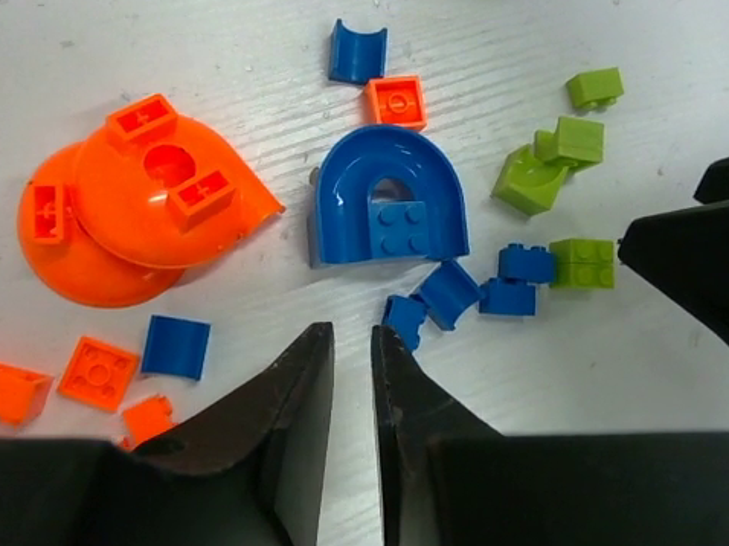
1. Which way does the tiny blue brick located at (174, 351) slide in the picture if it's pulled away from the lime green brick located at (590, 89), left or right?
left
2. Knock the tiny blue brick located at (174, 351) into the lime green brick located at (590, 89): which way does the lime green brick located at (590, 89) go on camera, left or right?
right
